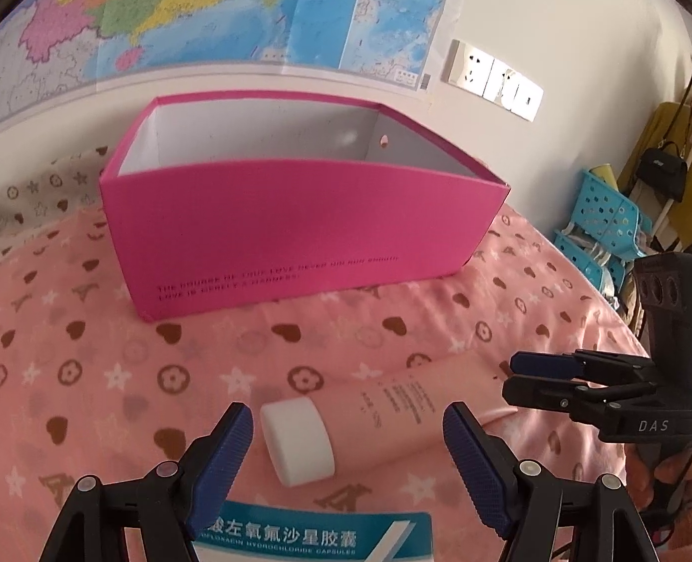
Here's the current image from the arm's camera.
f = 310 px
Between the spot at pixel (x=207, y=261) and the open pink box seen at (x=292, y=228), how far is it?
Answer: 0.054 metres
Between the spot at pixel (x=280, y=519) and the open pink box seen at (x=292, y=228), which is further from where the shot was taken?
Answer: The open pink box seen at (x=292, y=228)
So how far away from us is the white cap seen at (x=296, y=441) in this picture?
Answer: 0.115 metres
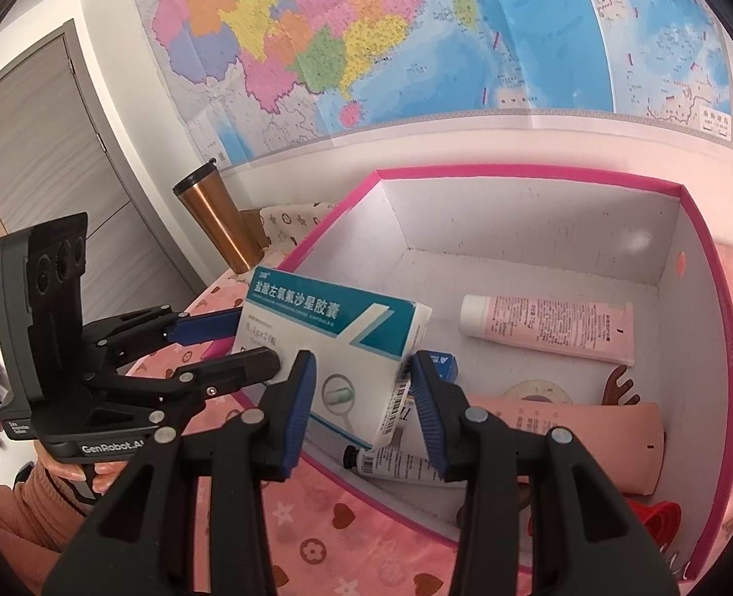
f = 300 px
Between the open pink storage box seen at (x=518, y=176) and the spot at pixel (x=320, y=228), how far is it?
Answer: 0.170 metres
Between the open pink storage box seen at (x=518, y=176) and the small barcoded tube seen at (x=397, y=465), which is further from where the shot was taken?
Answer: The open pink storage box
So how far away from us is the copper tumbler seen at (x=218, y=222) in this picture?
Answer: 0.428 metres
